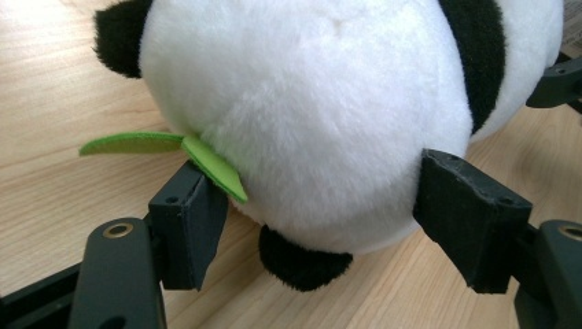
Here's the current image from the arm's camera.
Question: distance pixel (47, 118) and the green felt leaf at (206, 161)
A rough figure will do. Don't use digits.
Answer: one hundred sixteen millimetres

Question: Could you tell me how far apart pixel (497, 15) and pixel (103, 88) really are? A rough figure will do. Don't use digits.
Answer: two hundred millimetres

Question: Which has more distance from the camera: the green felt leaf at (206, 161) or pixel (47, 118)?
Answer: pixel (47, 118)

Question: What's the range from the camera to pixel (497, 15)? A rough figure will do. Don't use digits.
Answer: one hundred twenty-six millimetres

